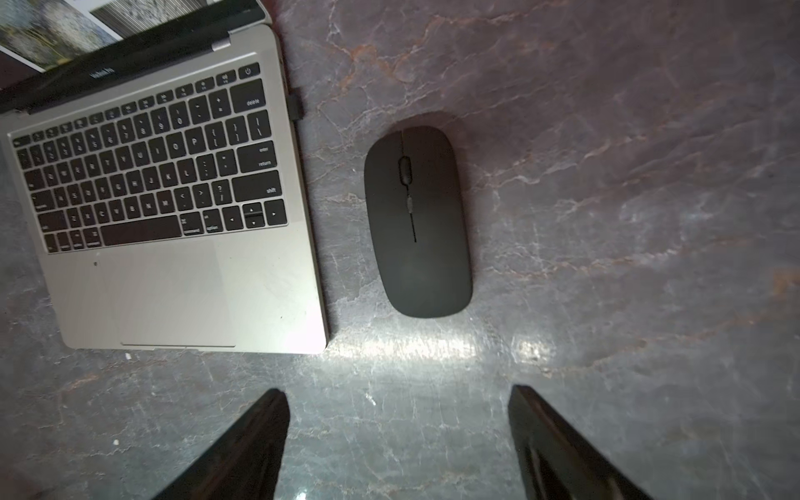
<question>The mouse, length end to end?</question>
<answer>Probably 4.3 inches.</answer>
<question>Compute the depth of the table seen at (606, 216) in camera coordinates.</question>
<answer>Close to 6.2 inches.</answer>
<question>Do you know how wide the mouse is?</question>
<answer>roughly 2.3 inches</answer>
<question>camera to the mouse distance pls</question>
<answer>6.5 inches, roughly.</answer>
